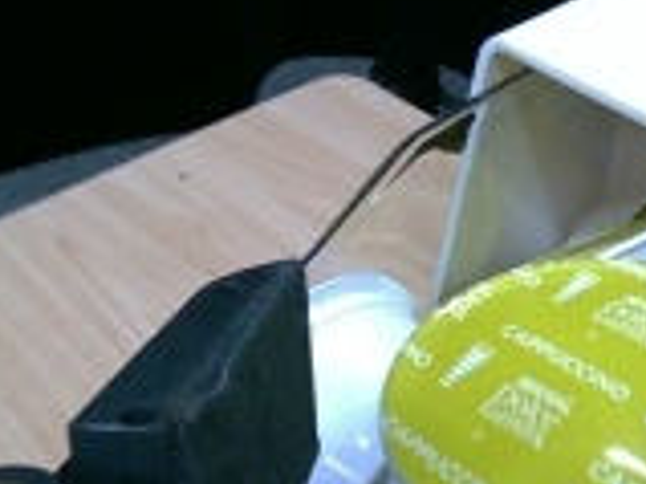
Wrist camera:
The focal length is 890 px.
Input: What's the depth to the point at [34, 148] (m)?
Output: It's about 1.459 m away.
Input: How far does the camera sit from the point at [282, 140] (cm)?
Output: 57.0 cm from the camera.
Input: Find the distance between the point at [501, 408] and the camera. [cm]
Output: The depth is 10.8 cm.
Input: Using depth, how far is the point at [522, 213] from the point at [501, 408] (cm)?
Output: They're about 8.2 cm apart.
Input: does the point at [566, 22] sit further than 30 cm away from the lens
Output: No
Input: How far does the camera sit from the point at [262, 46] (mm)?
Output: About 1504 mm.
